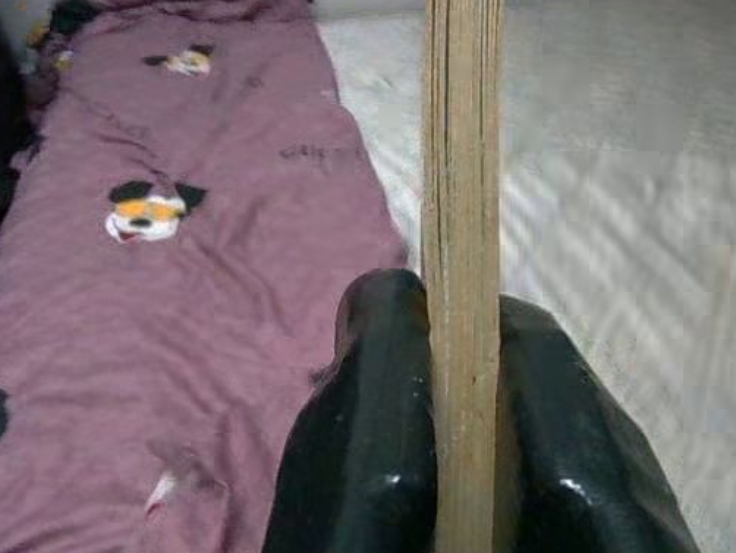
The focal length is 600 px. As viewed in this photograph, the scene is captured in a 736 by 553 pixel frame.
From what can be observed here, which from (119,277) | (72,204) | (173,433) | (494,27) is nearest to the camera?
(494,27)

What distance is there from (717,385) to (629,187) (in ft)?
1.06

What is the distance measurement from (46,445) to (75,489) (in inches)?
2.09

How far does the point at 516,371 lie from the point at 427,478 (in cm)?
1.7

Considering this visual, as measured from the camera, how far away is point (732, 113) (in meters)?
0.89

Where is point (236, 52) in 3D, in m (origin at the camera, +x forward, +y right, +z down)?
(1.052, -0.230, -0.395)

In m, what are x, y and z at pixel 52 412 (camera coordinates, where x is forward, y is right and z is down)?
(0.463, -0.238, 0.103)

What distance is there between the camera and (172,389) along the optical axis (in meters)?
0.47

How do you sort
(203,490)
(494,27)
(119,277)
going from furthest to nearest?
(119,277), (203,490), (494,27)

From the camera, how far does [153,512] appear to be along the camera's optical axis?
1.110ft

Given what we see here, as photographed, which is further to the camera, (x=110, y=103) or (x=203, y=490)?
(x=110, y=103)

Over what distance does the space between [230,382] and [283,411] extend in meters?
0.07

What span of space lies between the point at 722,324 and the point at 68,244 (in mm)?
663

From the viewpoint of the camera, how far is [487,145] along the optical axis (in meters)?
0.07

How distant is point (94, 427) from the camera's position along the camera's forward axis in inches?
17.62

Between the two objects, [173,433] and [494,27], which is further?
[173,433]

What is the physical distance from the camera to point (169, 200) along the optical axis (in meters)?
0.71

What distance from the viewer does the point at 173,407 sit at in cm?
45.4

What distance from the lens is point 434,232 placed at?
0.07 m

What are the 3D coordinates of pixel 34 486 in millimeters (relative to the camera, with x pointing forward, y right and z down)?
(414, -223, 141)

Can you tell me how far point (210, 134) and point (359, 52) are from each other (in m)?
0.45

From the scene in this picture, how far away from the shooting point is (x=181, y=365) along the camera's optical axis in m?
0.49
